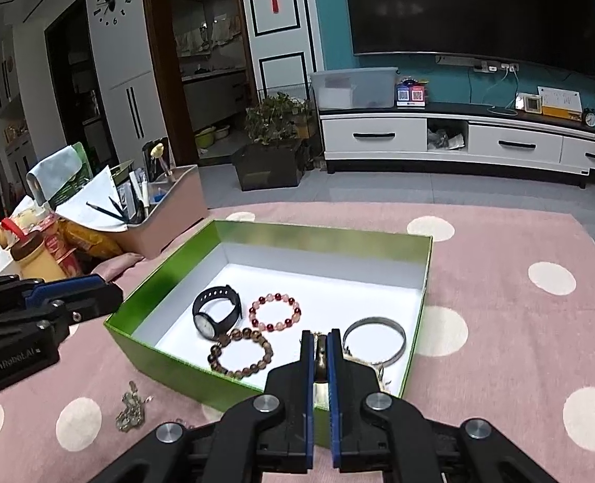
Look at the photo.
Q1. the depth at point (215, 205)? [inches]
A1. about 71.3 in

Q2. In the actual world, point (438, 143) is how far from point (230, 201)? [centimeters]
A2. about 125.1 cm

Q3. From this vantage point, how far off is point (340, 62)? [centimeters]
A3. about 182.3 cm

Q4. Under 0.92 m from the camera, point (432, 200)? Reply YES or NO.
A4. NO

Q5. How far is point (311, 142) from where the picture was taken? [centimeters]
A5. about 199.7 cm

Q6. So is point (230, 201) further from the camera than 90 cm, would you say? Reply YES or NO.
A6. YES

